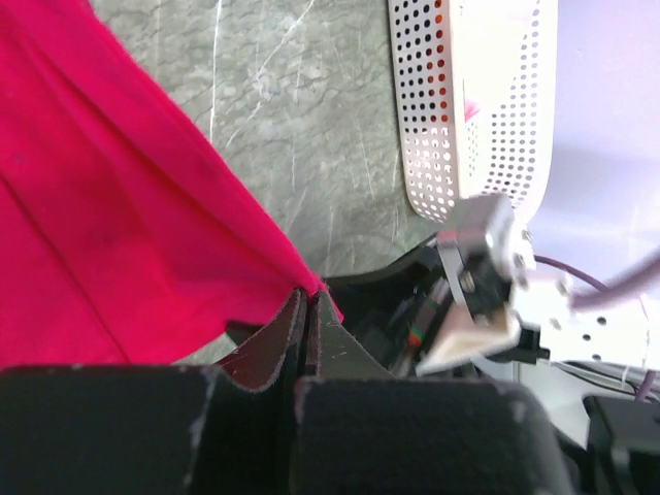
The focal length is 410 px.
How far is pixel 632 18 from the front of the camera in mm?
469

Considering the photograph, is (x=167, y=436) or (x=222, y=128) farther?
(x=222, y=128)

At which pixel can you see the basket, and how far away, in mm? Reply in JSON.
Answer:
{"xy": [453, 155], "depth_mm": 368}

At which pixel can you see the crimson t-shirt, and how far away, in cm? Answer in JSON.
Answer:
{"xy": [103, 207], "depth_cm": 23.1}

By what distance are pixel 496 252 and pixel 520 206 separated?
1.362 feet

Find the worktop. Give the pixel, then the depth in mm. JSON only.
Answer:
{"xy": [290, 104], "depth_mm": 325}

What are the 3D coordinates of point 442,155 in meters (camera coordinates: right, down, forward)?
(0.108, -0.089, 0.380)

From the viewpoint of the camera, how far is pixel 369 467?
29 millimetres

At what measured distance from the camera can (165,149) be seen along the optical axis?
0.192 metres

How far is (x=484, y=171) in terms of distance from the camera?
21.78 inches

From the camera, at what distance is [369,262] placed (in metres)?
0.428

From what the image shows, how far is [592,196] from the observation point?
574 millimetres

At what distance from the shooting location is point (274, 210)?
1.083 feet

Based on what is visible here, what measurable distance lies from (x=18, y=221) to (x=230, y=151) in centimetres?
13.7

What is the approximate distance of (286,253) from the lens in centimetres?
16.9

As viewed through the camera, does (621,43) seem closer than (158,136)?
No

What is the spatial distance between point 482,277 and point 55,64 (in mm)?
217

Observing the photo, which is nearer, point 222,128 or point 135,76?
point 135,76

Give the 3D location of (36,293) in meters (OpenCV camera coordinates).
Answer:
(-0.159, 0.024, 0.218)

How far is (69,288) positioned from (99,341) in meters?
0.038
